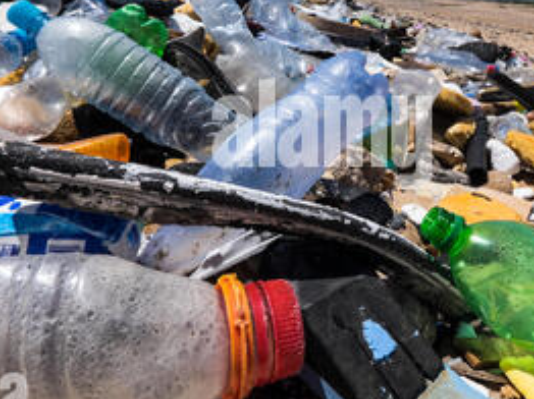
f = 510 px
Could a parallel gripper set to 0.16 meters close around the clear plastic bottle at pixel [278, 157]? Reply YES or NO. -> YES
